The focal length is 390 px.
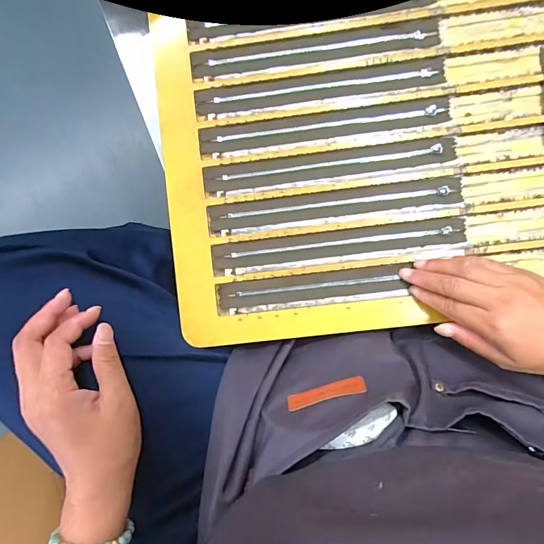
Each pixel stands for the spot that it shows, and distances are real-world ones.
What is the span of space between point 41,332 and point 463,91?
448 mm

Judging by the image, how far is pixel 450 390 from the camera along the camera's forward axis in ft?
1.141

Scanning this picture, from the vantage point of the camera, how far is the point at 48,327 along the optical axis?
0.304m

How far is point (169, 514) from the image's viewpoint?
1.091 feet

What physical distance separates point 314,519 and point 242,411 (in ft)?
0.531

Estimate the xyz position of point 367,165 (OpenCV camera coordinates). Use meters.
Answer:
(0.098, -0.109, 0.405)

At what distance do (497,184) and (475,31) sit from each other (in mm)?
160

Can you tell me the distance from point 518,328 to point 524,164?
0.178 meters

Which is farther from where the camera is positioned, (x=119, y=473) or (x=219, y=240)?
(x=219, y=240)

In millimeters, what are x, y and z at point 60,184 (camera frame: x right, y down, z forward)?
(-607, -251, 1130)

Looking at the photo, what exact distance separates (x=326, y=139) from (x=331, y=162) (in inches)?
0.98

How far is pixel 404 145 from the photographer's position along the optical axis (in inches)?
15.88

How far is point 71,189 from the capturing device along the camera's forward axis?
44.59 inches

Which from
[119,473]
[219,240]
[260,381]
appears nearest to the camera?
[119,473]

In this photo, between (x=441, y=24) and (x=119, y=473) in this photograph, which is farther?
(x=441, y=24)

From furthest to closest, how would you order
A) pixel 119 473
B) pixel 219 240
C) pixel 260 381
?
pixel 219 240
pixel 260 381
pixel 119 473

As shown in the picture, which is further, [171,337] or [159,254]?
[159,254]

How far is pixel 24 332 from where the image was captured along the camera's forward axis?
0.965ft

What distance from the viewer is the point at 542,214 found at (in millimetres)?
395

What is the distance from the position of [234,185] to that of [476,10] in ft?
1.006

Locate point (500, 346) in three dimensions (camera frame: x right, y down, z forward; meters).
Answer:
(0.194, 0.063, 0.335)

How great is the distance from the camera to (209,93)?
42.0 centimetres

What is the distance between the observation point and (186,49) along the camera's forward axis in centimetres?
41.9
